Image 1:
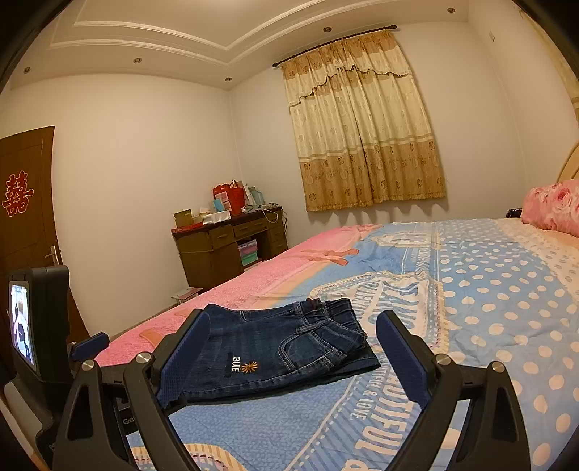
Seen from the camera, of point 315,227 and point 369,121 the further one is point 315,227.
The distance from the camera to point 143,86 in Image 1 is 154 centimeters.
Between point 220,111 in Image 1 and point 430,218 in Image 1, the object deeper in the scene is point 220,111 in Image 1.
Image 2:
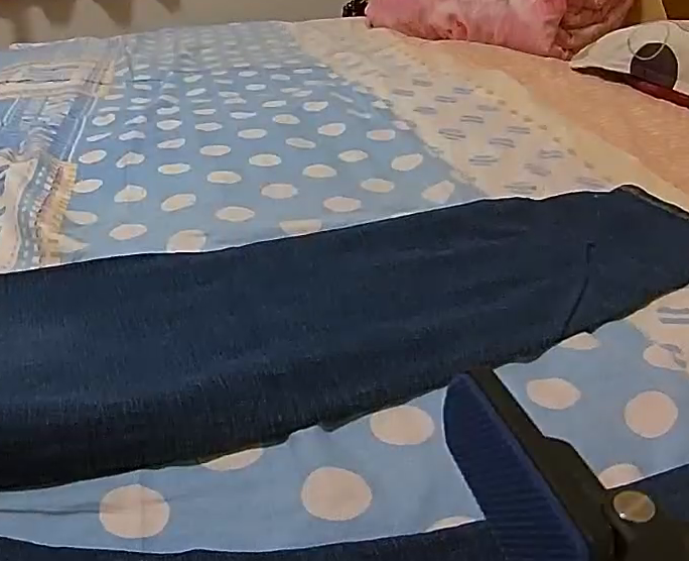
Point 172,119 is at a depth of 71 centimeters.
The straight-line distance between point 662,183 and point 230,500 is 53 centimeters.
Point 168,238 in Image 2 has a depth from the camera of 46 centimeters.
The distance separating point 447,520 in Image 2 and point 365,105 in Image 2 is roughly 58 centimeters.
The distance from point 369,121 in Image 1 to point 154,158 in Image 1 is 217 centimeters.
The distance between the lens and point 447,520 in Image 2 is 25 centimeters.
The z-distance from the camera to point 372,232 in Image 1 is 111 centimeters.
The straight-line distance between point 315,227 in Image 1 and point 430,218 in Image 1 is 126 centimeters.
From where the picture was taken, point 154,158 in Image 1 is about 182 centimeters away.
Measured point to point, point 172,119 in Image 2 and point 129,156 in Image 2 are 13 centimeters apart.
